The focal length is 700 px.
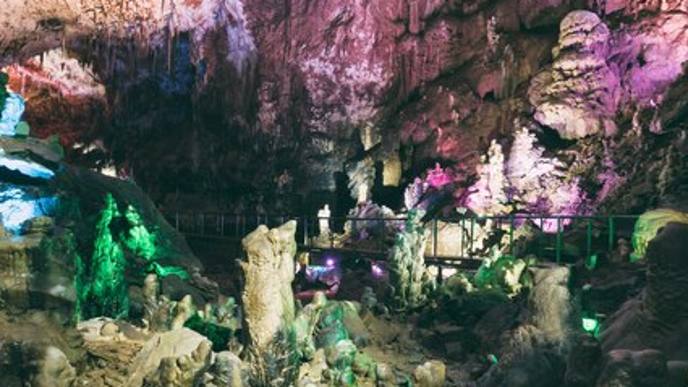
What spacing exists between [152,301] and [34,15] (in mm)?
18266

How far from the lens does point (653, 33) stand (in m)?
19.4

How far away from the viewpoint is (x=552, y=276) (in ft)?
25.9

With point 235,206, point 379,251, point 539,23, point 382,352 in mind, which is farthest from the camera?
point 235,206

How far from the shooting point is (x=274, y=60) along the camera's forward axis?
24714 millimetres

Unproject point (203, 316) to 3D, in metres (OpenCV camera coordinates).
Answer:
(-2.16, 1.89, 10.62)

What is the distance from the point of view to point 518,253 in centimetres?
1545

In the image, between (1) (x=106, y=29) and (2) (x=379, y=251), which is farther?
(1) (x=106, y=29)

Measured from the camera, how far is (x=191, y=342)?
8.00 metres

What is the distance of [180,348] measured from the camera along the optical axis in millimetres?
8001

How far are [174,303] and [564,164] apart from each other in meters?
12.8

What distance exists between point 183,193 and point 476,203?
43.1ft

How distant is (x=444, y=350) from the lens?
1205 cm

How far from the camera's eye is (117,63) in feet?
87.3

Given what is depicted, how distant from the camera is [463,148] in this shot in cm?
2240

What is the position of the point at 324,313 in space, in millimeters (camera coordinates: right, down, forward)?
(-301, 1823, 10636)

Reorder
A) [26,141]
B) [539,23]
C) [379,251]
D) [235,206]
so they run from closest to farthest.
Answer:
1. [26,141]
2. [379,251]
3. [539,23]
4. [235,206]

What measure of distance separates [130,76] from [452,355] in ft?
65.2

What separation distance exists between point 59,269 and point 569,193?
13706 mm

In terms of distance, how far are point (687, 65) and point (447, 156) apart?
288 inches

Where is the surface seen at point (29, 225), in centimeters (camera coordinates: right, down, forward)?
(-568, 59, 1235)

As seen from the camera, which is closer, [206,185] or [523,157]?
[523,157]

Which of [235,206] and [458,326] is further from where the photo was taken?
[235,206]
